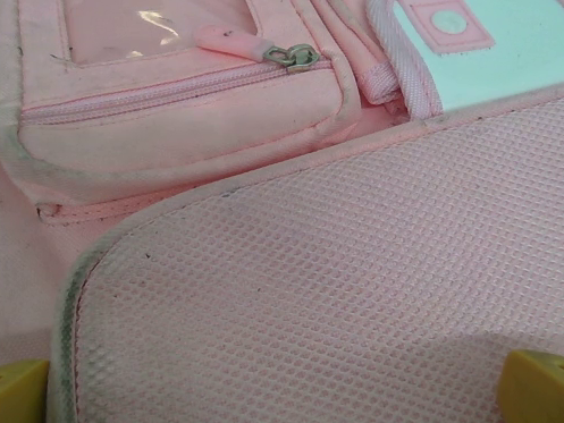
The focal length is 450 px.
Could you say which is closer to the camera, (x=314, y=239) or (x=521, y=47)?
(x=314, y=239)

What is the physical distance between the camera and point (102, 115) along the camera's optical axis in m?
0.137

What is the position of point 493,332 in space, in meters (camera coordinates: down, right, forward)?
(0.028, 0.049, 0.103)

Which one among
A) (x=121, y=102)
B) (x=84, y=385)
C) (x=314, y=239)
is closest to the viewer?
(x=84, y=385)

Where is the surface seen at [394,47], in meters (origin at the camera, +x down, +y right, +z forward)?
(-0.057, 0.039, 0.155)

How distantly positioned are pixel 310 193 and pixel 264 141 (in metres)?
0.029

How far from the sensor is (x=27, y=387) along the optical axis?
80 millimetres

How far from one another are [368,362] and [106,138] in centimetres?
9.9

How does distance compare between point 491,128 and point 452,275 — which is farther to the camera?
point 491,128

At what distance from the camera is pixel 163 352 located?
99 mm

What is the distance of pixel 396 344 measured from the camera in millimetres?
102

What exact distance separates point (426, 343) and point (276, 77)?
0.094m

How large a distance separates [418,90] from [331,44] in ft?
0.114

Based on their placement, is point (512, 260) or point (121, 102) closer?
point (512, 260)

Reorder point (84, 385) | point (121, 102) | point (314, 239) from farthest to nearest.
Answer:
1. point (121, 102)
2. point (314, 239)
3. point (84, 385)

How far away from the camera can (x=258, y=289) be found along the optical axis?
10.9cm

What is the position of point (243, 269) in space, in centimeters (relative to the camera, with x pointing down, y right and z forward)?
(1.5, -1.0, 11.1)

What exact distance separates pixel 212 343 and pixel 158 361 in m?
0.013

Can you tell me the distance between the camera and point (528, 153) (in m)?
0.129

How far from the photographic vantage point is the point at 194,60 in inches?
5.87

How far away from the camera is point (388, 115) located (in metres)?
0.158

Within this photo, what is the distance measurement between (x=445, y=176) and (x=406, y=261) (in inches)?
1.16

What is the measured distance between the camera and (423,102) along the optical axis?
0.145 meters
